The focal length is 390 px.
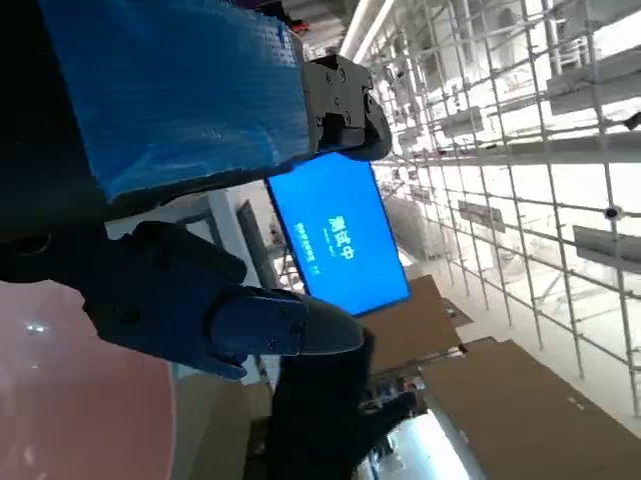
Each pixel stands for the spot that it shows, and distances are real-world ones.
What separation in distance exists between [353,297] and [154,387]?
1.10 m

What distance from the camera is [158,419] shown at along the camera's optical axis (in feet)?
1.01

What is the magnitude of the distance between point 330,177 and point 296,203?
146 millimetres

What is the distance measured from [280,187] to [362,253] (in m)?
0.37

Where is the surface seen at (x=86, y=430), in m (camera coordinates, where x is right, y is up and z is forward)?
(-0.172, -0.139, 0.287)

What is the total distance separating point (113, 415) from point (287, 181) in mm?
1087

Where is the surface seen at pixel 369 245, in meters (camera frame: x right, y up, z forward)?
(0.177, -0.011, 1.401)

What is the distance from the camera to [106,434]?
0.957 feet

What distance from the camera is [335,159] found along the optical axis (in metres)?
1.35

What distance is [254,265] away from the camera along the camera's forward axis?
1.24 m

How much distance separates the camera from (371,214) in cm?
139.8

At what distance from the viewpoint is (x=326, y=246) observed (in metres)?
1.37

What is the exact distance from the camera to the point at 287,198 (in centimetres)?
133.7

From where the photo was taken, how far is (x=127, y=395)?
1.023ft

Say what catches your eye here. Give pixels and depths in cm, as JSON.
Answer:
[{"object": "glowing blue screen", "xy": [342, 240], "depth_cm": 138.2}]
